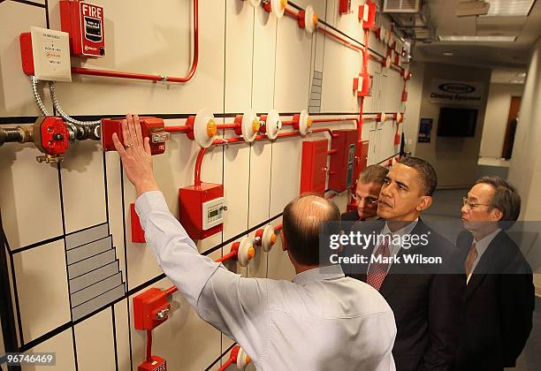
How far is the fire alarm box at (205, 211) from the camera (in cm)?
149.6
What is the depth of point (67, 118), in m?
1.00
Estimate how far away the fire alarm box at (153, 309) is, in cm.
134.2
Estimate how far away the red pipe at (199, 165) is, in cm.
152.1
